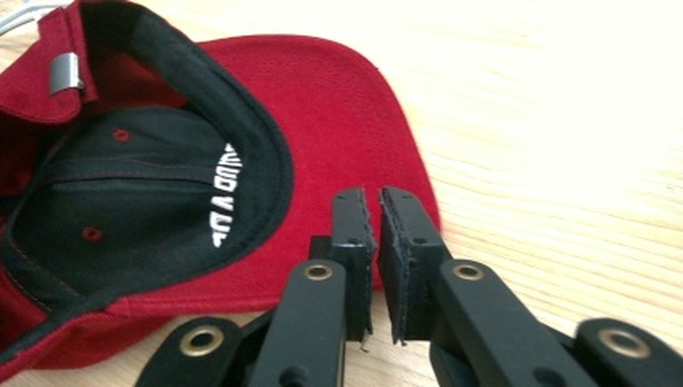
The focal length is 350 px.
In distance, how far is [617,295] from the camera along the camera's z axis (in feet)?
0.492

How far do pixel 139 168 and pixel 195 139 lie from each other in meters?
0.042

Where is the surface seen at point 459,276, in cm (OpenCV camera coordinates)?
(2.3, 1.6, 6.8)

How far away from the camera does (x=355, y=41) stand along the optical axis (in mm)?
287

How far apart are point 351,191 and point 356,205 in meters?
0.022

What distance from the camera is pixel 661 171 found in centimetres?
18.9

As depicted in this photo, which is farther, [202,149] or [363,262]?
[202,149]

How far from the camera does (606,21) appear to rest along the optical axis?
11.30 inches

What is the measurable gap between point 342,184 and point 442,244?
0.348 feet

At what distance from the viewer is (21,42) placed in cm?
31.3

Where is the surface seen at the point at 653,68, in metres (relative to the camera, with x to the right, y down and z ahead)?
(0.220, -0.088, 0.246)

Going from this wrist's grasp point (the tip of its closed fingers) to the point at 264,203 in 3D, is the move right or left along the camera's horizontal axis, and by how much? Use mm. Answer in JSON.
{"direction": "left", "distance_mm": 47}

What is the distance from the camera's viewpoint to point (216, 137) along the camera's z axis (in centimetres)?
21.2

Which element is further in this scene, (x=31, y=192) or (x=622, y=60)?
(x=622, y=60)

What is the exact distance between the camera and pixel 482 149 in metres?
0.206

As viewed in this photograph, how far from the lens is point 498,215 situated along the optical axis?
178 millimetres

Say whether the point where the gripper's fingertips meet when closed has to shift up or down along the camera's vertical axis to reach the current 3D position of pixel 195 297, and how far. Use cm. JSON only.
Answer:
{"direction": "down", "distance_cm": 2.4}

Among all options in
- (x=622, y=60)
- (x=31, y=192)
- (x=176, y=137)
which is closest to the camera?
(x=31, y=192)

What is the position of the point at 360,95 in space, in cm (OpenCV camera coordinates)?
(1.1, -5.7, 20.7)

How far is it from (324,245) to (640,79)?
273mm

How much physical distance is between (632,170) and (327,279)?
0.206 m

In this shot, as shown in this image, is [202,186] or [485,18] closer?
[202,186]

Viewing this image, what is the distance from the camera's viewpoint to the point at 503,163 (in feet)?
0.652

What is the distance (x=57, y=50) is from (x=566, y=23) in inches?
14.19

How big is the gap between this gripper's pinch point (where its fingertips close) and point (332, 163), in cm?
8.0

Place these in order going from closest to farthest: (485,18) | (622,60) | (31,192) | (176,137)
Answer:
(31,192)
(176,137)
(622,60)
(485,18)

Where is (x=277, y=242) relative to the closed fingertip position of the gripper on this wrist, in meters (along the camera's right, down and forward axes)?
(-0.036, 0.015, 0.041)
